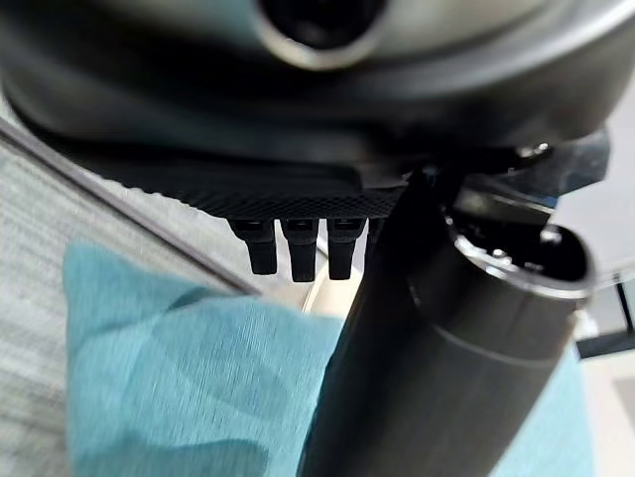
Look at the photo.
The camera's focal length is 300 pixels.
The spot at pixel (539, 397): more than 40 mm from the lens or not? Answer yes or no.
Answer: Yes.
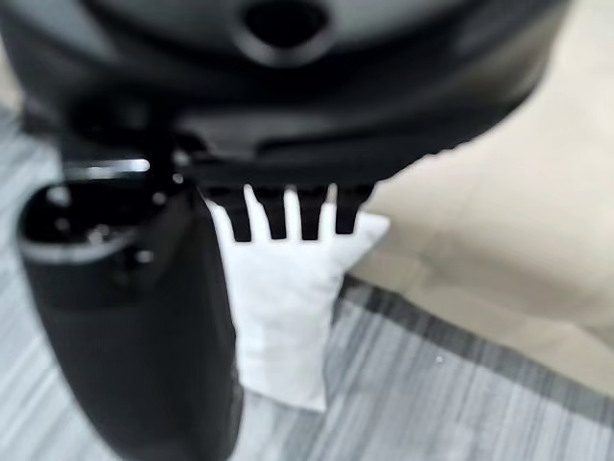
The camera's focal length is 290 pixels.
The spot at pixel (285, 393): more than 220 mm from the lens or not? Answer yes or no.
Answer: Yes.
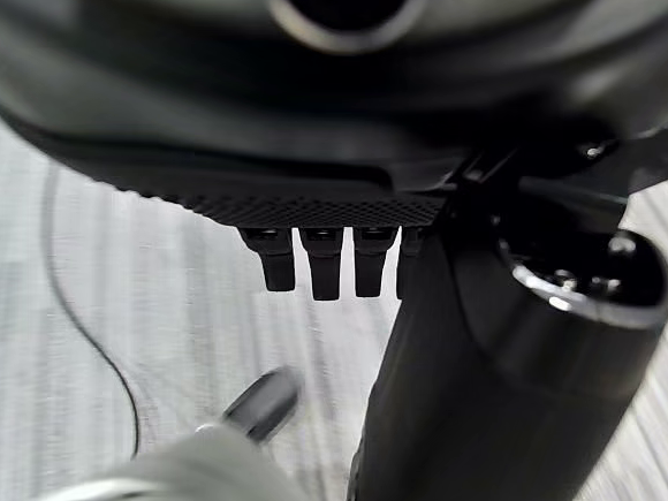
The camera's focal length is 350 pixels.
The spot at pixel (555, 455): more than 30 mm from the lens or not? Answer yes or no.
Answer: Yes.
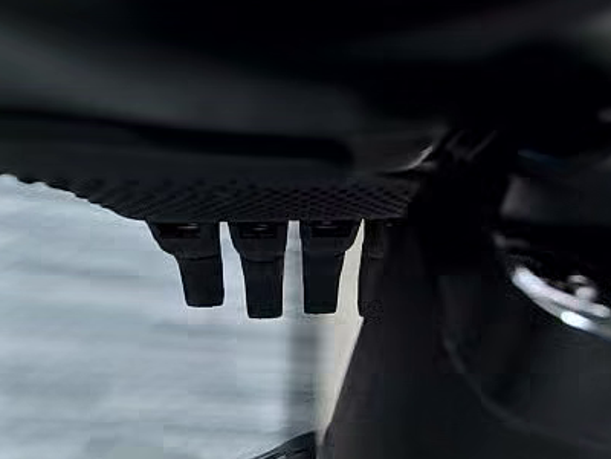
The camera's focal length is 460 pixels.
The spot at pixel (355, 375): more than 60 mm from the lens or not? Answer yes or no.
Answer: Yes.
